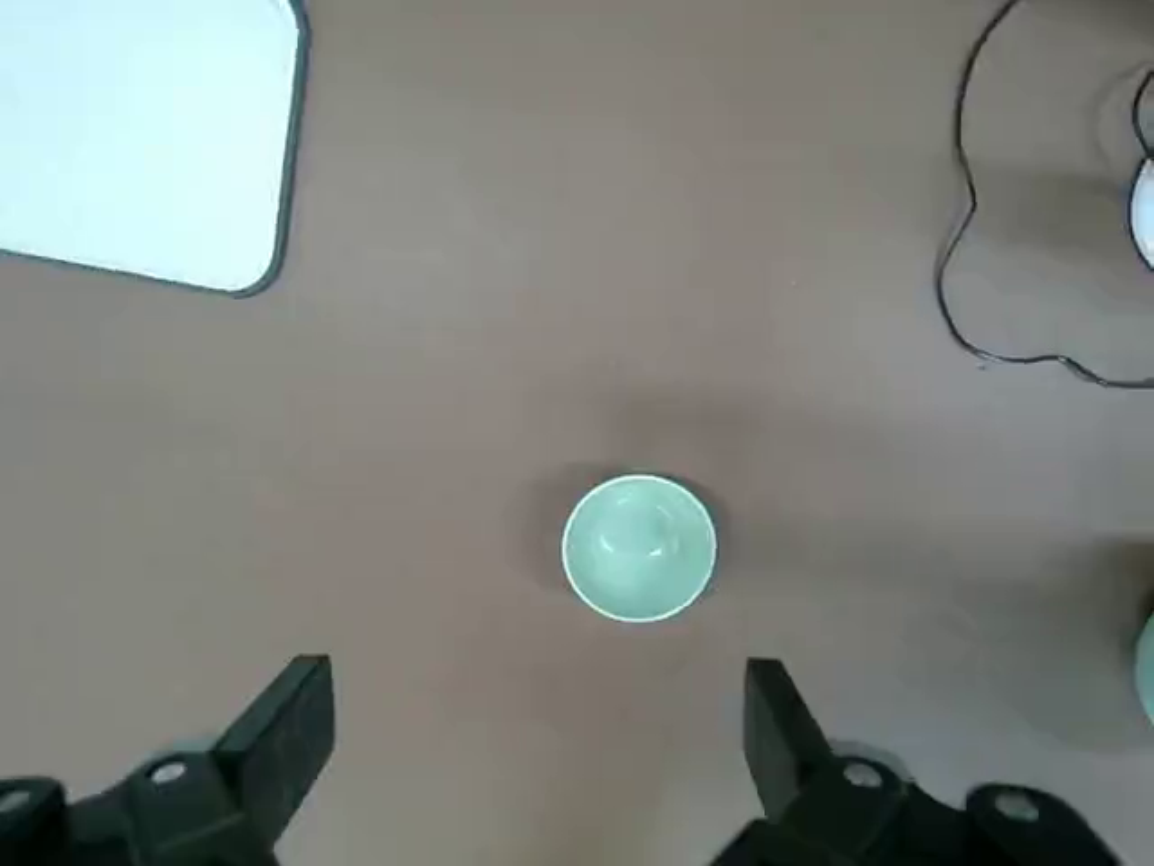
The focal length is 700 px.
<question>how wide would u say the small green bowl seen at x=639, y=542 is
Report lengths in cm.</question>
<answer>About 12.4 cm, judging by the image.</answer>
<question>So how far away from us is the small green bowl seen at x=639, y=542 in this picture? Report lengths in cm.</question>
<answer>It's roughly 58.6 cm from the lens.</answer>
